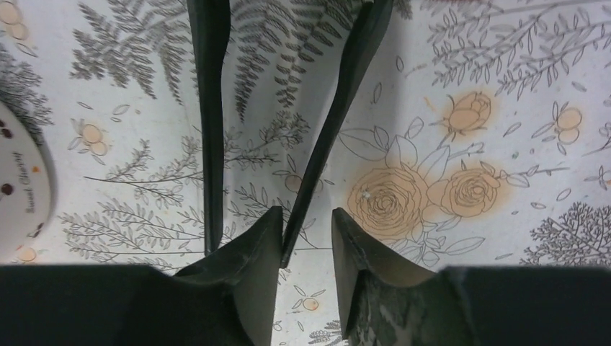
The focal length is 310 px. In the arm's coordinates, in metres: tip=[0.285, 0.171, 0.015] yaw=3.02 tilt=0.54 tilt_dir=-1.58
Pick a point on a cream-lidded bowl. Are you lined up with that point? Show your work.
Cream-lidded bowl: pixel (24, 176)
Going straight down, the gripper lands at: (308, 206)
Offset right in the picture ~ -0.131 m
Offset up in the picture ~ 0.019 m
Picture right, in the arm's axes = (cos(yaw), sin(yaw)) = (cos(3.02), sin(3.02)) = (-0.993, 0.121)
Picture up, in the arm's axes = (-sin(yaw), cos(yaw)) = (-0.121, -0.993)
Move = offset right * picture right + offset up * picture up = -0.131 * (-0.993, 0.121) + 0.019 * (-0.121, -0.993) = (0.128, -0.035) m
Goal = tip + move = (0.285, 0.171) + (0.128, -0.035) = (0.413, 0.136) m
Distance to move = sqrt(0.128**2 + (-0.035)**2) = 0.133 m
Lined up (within 0.02 m)? 0.133 >= 0.02, so no
